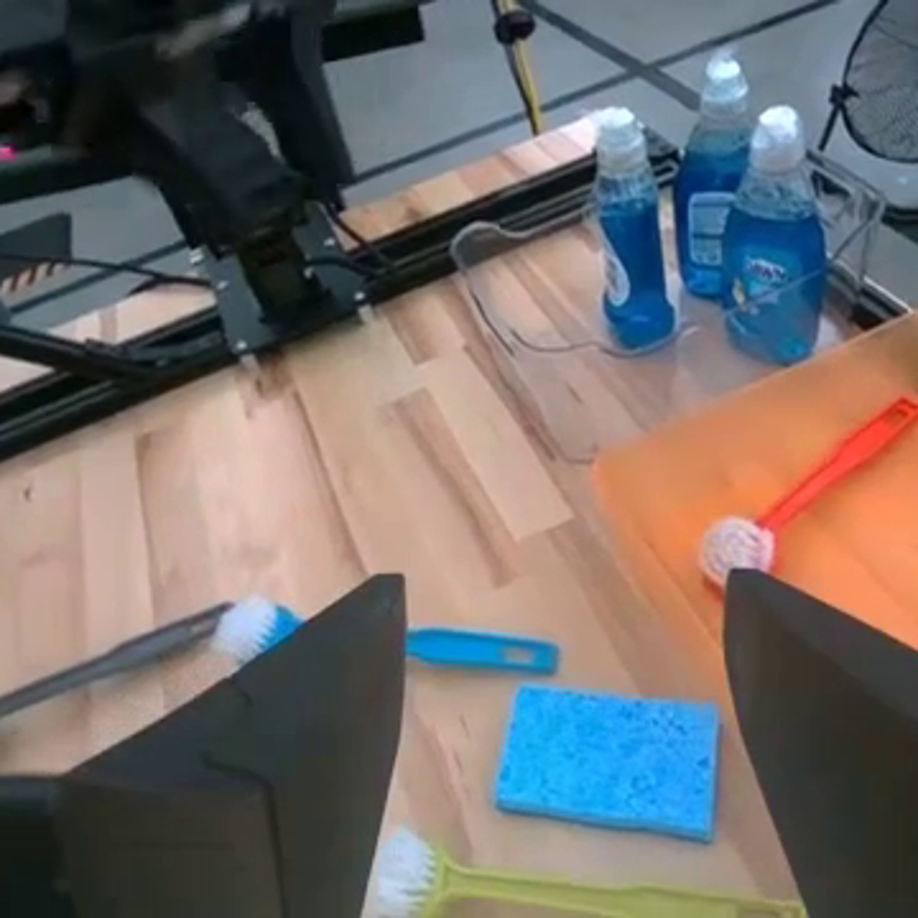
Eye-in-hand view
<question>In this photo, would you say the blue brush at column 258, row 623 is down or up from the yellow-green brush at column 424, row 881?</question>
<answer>Up</answer>
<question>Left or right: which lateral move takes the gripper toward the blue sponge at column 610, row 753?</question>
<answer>Right</answer>
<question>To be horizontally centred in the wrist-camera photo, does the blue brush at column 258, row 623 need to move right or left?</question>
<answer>Right</answer>
